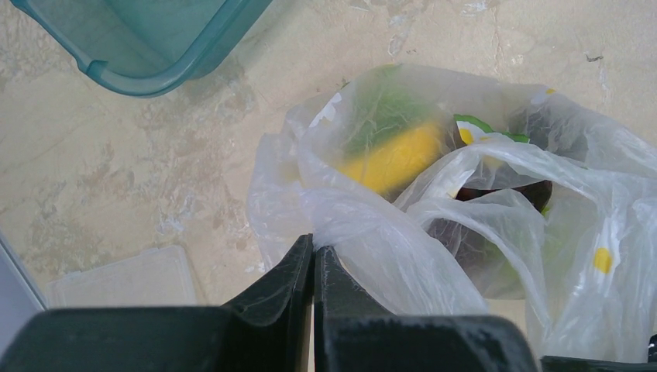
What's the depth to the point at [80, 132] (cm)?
39.6 cm
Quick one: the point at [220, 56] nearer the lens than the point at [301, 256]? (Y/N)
N
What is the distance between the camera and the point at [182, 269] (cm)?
38.7 cm
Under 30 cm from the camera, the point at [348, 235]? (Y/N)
Y
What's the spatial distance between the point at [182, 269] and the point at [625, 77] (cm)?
48.8 cm
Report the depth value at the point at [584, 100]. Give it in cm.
30.3 cm
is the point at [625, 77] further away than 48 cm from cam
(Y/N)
N
